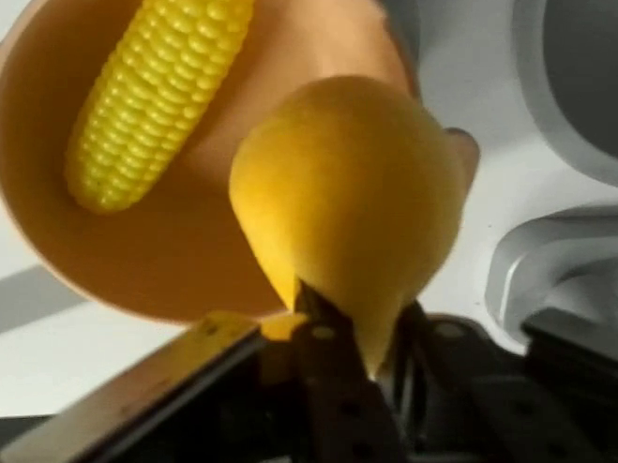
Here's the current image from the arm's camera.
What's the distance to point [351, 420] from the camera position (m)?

About 0.096 m.

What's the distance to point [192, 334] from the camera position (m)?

About 0.124 m.

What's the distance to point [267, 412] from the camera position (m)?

About 0.122 m.

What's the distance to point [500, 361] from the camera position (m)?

About 0.125 m.

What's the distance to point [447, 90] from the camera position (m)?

About 0.270 m.

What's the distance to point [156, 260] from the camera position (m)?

About 0.229 m.

